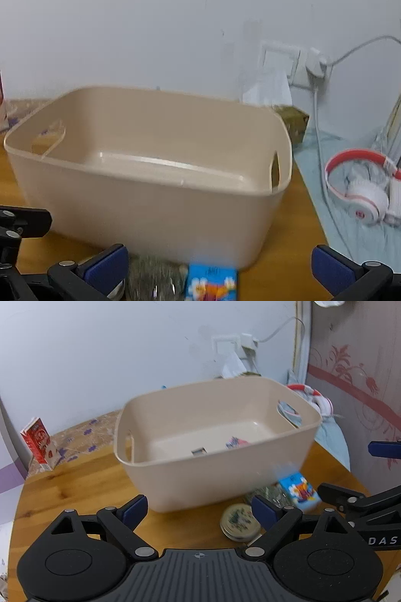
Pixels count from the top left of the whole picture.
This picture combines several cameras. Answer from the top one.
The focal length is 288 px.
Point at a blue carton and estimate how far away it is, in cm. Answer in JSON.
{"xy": [211, 291], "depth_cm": 25.4}
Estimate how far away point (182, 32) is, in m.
0.57
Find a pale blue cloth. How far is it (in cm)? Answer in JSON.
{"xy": [380, 241], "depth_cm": 48.9}
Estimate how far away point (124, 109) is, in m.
0.40
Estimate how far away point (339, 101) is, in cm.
66.5
